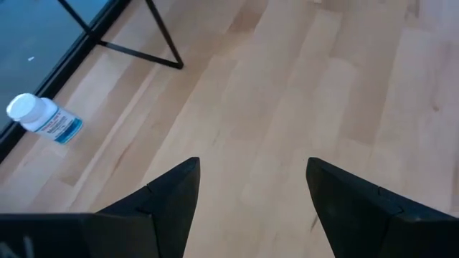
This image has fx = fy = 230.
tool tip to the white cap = 0.358 m
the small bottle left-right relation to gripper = left
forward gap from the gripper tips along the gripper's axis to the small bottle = 0.216 m
